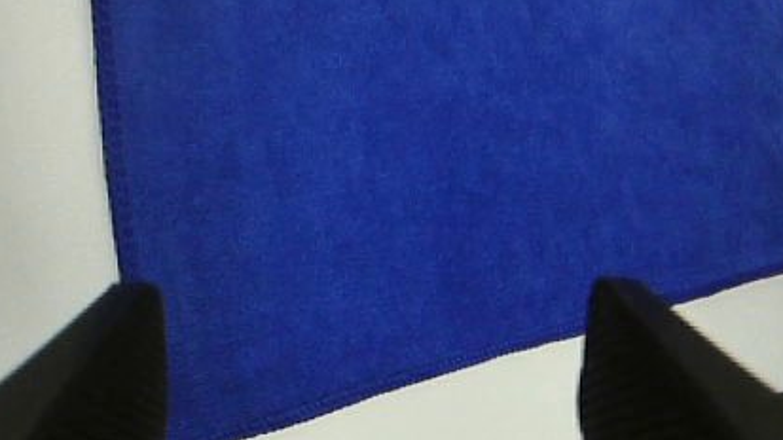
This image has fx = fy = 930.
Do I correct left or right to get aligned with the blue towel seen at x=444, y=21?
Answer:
right
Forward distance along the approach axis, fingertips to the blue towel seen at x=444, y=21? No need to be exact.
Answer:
8 inches
